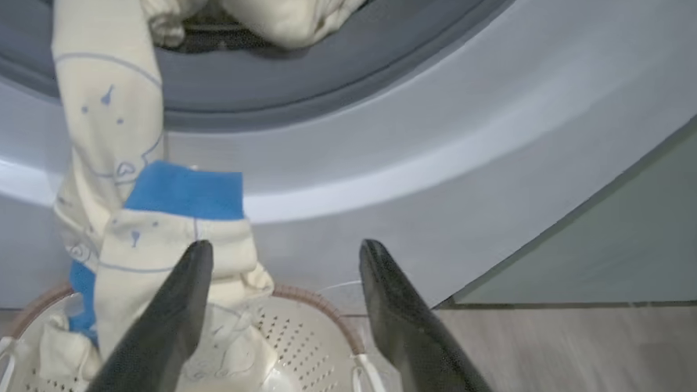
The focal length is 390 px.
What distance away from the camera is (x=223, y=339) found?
26.6 centimetres

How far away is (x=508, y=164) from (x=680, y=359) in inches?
25.99

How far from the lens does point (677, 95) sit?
22.4 centimetres

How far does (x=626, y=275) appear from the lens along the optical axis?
47.7cm

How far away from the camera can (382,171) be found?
26.5 centimetres

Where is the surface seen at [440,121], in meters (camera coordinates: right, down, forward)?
(0.053, -0.044, 0.238)

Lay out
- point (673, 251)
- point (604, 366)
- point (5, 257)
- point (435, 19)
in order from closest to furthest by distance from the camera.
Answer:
point (435, 19), point (5, 257), point (673, 251), point (604, 366)

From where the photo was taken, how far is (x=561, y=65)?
0.21 meters

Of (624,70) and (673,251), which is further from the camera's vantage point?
(673,251)

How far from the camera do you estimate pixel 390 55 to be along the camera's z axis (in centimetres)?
19.3

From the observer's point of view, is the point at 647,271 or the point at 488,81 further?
the point at 647,271

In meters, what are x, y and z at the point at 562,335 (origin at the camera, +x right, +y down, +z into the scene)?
(0.315, 0.208, 0.614)

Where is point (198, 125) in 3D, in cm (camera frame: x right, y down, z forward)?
(-8.8, -4.1, 21.6)

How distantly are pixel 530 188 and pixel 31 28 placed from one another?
315 millimetres

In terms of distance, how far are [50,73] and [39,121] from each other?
3.7 centimetres

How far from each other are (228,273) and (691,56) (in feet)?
0.88

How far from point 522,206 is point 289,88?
0.20 metres

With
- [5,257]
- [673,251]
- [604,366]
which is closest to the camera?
[5,257]

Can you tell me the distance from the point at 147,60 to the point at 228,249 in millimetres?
112

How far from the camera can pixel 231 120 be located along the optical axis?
21.8 cm

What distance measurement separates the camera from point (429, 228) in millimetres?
313

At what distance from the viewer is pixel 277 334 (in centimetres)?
39.1

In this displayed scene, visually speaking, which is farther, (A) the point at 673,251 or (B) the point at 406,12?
(A) the point at 673,251
